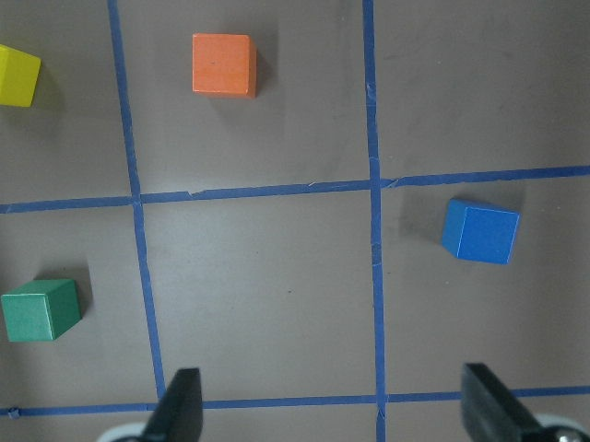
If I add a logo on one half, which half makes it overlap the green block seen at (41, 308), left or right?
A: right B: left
B
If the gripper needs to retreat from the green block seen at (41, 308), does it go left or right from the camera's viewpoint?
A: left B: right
B
